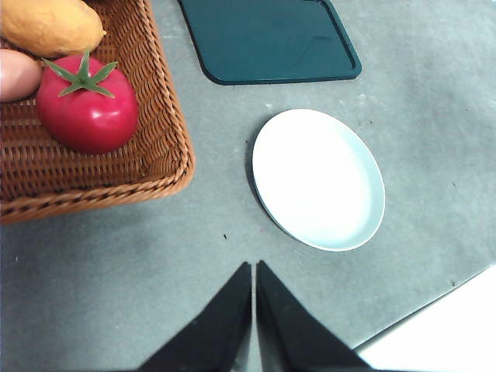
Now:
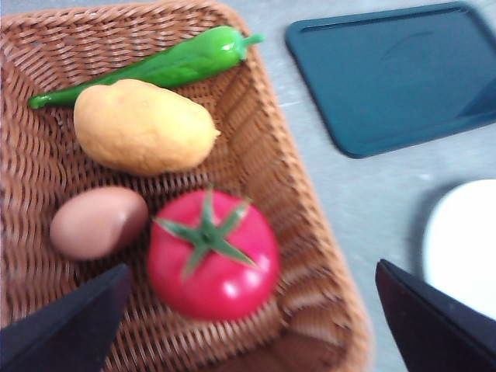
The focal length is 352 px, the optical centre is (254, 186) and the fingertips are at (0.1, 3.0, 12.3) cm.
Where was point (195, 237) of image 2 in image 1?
[73, 78]
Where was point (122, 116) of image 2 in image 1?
out of view
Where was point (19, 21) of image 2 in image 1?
out of view
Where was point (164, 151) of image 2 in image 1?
[58, 31]
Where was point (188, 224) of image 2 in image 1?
[69, 70]
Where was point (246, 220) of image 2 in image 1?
[114, 78]
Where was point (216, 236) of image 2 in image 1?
[89, 81]
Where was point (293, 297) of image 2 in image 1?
[151, 153]
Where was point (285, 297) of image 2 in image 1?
[146, 153]
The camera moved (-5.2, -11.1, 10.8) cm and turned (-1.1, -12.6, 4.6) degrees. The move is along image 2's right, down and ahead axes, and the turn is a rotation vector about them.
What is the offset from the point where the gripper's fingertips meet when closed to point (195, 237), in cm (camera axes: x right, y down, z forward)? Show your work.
Same point in image 1: (73, 78)
Lens distortion: small
Corrected for the turn = (73, 78) rotated by (1.1, 12.6, -4.6) degrees = (154, 91)
Parallax in y = 91 - 237 = -146 px
Pixels from centre = 91 - 186 = -95 px
Depth = (focal length * move down - pixels from centre * move ahead) / parallax = (352 * (-11.1) - (-95) * 10.8) / (-146) = (-3907.2 - (-1026)) / (-146) = -2881.2 / (-146) = 19.7 cm
Right of the camera = (x - centre x) * depth / focal length = (195 - 254) * 19.7 / 352 = -3.3 cm
Down from the camera = (y - centre y) * depth / focal length = (237 - 186) * 19.7 / 352 = 2.9 cm
Offset = (right, down, depth) - fingertips = (-3.3, 2.9, 19.7) - (0.1, 3.0, 12.3) = (-3.4, -0.1, 7.4) cm
Would closing now pinch that exact spot? no
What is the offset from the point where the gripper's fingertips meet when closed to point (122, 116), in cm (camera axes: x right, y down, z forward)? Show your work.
Same point in image 1: out of view, so can't triangulate
Estimated depth ≈ 23.2 cm
Right of the camera = (x - centre x) * depth / focal length = (122 - 254) * 23.2 / 352 = -8.7 cm
Down from the camera = (y - centre y) * depth / focal length = (116 - 186) * 23.2 / 352 = -4.6 cm
Offset = (right, down, depth) - fingertips = (-8.7, -4.6, 23.2) - (0.1, 3.0, 12.3) = (-8.8, -7.6, 10.9) cm
Would closing now pinch that exact spot? no
